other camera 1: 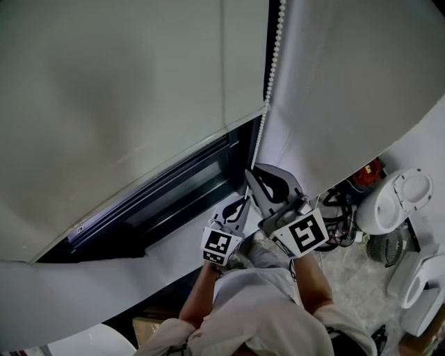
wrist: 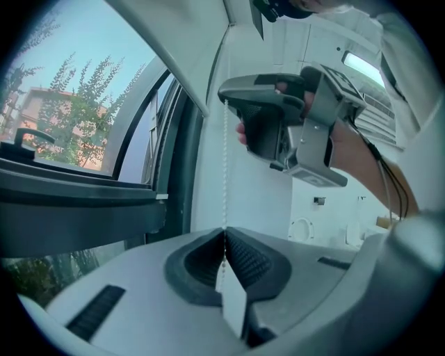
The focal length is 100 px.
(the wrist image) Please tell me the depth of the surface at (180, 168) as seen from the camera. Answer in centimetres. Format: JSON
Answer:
{"value_cm": 23.6}
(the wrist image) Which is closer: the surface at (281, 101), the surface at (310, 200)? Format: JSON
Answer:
{"value": "surface at (281, 101)"}
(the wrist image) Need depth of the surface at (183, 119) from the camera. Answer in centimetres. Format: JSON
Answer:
{"value_cm": 25.3}
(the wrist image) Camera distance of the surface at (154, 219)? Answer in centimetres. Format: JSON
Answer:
{"value_cm": 20.0}
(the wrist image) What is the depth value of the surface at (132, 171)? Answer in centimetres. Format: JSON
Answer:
{"value_cm": 28.3}
